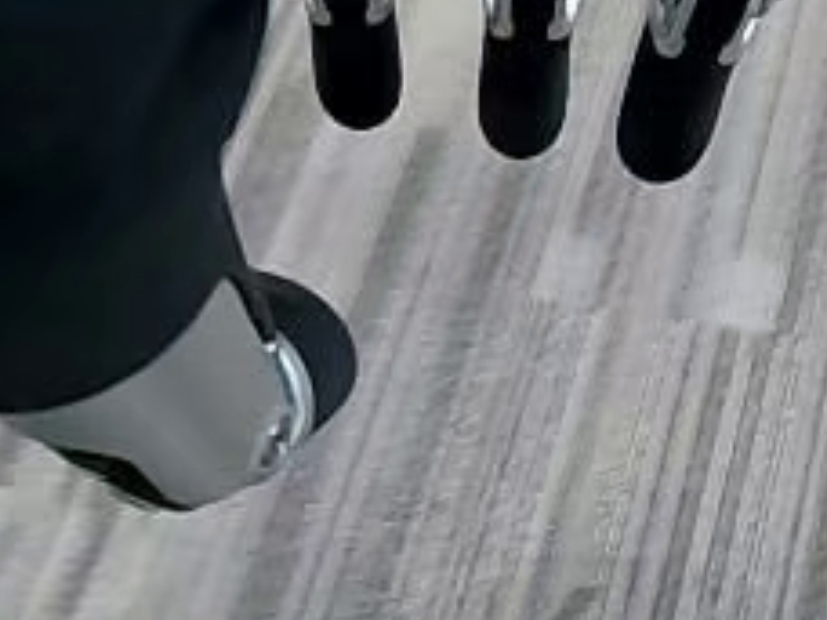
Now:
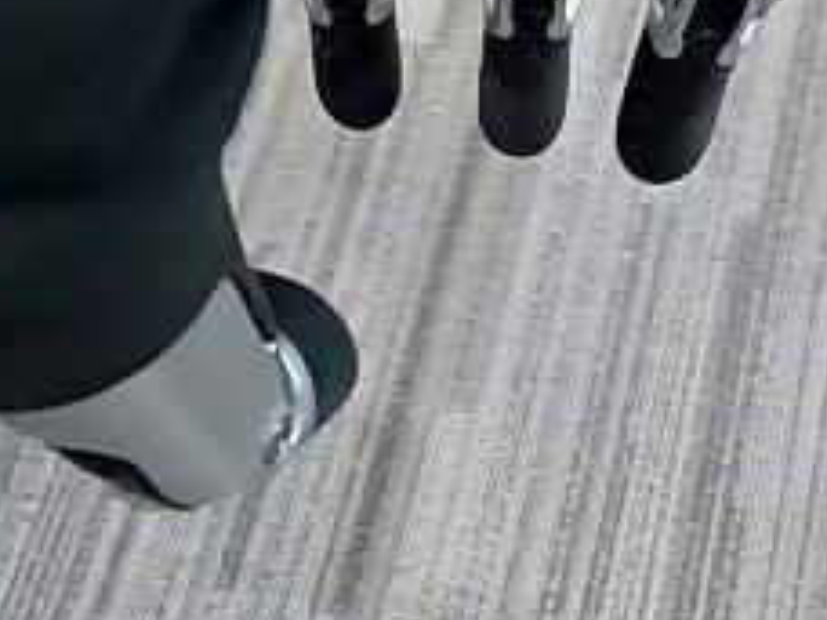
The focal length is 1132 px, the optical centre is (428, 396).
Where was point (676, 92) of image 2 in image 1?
on the gripper
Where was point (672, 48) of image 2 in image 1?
on the gripper
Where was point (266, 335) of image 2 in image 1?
on the gripper
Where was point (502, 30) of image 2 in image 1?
on the gripper
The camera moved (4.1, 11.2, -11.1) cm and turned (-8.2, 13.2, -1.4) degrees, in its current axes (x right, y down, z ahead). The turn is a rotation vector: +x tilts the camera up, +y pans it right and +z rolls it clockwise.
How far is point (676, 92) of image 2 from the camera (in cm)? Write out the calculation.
Same point in image 1: it moves with the camera, so can't triangulate
Depth by eye ≈ 17.7 cm
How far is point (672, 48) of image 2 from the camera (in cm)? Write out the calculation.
Same point in image 1: it moves with the camera, so can't triangulate
Depth by eye ≈ 16.8 cm
